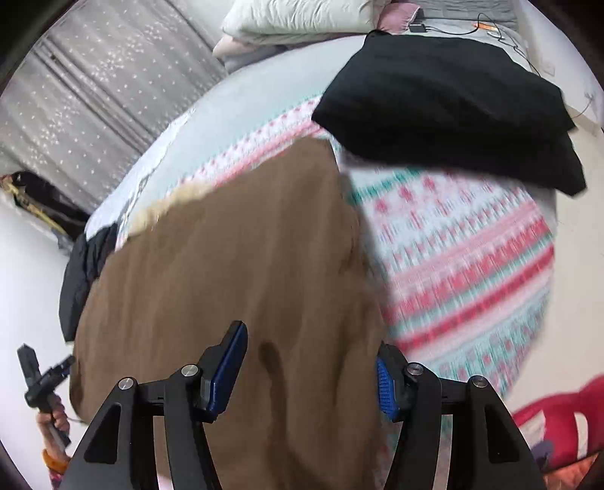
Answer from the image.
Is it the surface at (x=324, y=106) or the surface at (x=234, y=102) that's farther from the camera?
the surface at (x=234, y=102)
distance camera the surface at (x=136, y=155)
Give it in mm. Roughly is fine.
1689 millimeters
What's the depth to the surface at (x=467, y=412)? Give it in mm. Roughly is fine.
52 millimeters
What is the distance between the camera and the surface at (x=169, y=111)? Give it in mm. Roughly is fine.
1704 millimeters
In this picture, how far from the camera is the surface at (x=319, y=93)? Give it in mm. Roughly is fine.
422 millimeters
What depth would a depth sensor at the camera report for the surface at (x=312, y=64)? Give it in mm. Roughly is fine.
578 millimeters
